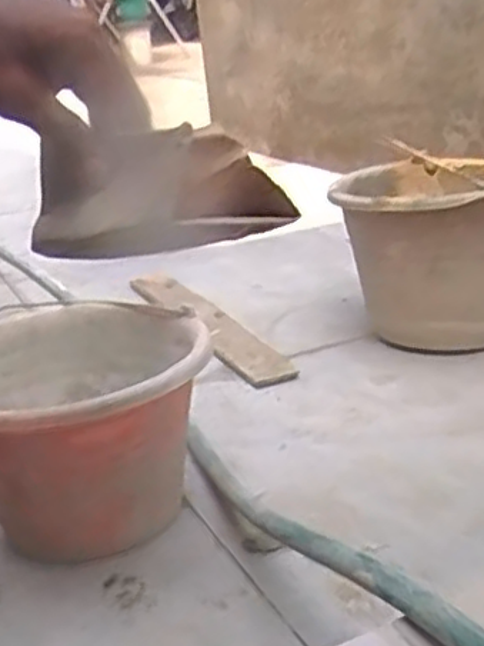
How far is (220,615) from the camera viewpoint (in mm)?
610

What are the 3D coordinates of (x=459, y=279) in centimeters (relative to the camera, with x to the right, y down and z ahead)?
(26.1, -5.1, 101.1)

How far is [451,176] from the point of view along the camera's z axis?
1.118 metres

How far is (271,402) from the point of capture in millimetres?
937

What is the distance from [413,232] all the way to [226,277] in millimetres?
566

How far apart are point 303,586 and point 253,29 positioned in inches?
75.36

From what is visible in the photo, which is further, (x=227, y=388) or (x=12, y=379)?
(x=227, y=388)

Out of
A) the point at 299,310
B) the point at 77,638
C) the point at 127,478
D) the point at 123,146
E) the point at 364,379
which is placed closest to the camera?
the point at 123,146

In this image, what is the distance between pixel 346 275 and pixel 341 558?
105.4 cm

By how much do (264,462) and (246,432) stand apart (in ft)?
0.229

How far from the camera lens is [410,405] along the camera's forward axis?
2.993ft

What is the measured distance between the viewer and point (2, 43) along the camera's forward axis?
44.2cm

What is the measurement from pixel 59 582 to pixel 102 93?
16.06 inches

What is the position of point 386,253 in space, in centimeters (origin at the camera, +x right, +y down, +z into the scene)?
(17.8, -8.3, 104.1)

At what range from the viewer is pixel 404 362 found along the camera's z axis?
1.011m

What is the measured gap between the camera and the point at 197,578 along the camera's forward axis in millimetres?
655

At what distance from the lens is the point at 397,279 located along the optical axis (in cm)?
104.4

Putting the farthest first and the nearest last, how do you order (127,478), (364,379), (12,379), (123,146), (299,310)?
1. (299,310)
2. (364,379)
3. (12,379)
4. (127,478)
5. (123,146)

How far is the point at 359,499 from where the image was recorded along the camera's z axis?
2.461 ft

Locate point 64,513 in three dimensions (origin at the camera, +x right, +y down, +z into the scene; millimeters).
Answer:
(-144, 156, 682)

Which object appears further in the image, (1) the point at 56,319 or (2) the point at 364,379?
(2) the point at 364,379

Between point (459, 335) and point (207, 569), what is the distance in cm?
50.1

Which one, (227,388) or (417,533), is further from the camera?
(227,388)
